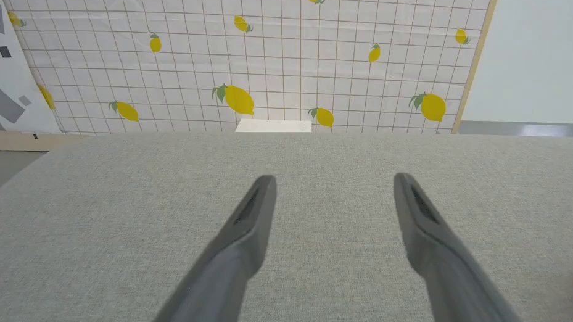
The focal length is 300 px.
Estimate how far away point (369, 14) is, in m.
0.772
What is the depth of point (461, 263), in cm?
6.8
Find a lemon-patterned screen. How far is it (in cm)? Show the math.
Pixel: (251, 44)
Endpoints: (20, 42), (478, 42)
Span in pixels = 478 - 20 = 458 px
Physical span ≈ 123.9 cm
Depth = focal length · physical span / span in pixels = 300 · 123.9 / 458 = 81.2 cm
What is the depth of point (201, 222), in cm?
25.3
